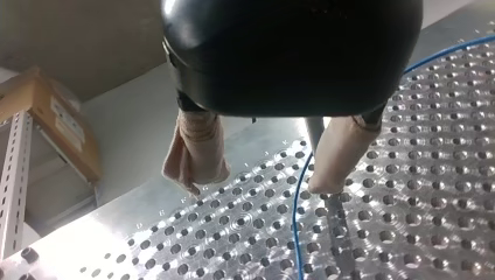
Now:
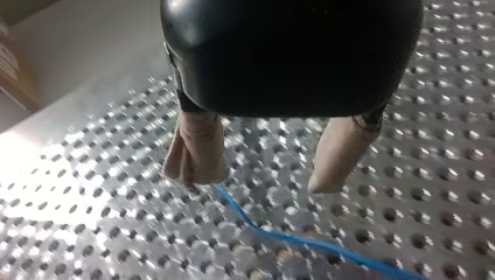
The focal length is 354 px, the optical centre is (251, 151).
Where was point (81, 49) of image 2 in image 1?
[143, 126]
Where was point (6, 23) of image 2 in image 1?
[79, 100]
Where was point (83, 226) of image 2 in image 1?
out of view
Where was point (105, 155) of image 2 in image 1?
[174, 261]
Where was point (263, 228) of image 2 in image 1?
out of view
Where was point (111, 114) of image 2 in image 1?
[182, 212]
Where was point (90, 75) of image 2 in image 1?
[148, 150]
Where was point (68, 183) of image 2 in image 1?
out of view
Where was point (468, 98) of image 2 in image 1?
out of view
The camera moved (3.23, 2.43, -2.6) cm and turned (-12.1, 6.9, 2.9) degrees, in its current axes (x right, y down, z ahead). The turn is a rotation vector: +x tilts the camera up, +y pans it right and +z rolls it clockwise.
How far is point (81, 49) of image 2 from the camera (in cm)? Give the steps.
Same point in image 1: (143, 126)
Lens distortion: small
Corrected for the turn = (143, 126) rotated by (12.1, -6.9, -2.9) degrees = (86, 53)
Shift in x = 86 - 81 = 5 px, too small to triangulate
Depth ≈ 172.7 cm
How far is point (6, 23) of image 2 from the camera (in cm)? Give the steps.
Same point in image 1: (79, 100)
Lens distortion: small
Corrected for the turn = (79, 100) rotated by (12.1, -6.9, -2.9) degrees = (6, 24)
Shift in y = 24 - 23 = 1 px, too small to triangulate
Depth ≈ 207.5 cm
